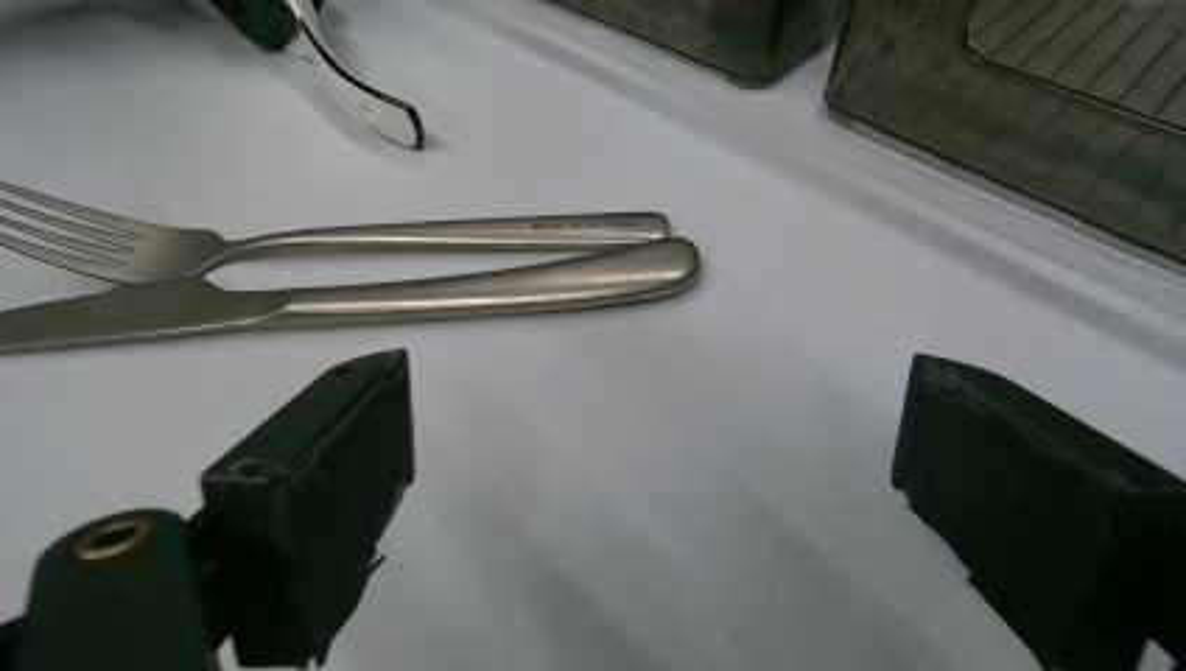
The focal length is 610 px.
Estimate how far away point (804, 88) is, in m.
0.209
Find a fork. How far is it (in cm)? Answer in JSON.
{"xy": [121, 250], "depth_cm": 17.7}
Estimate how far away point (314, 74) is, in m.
0.239
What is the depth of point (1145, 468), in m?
0.061
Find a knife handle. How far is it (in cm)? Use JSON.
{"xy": [647, 272], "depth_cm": 15.6}
